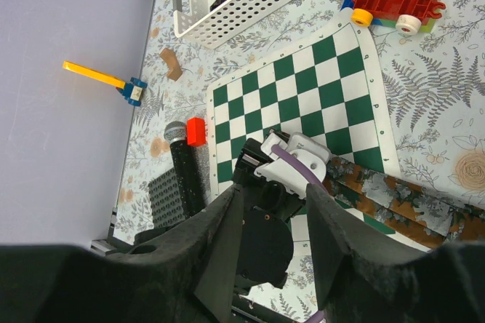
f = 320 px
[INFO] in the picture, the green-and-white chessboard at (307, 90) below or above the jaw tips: above
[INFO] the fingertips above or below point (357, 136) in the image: below
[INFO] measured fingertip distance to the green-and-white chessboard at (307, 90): 36.1 centimetres
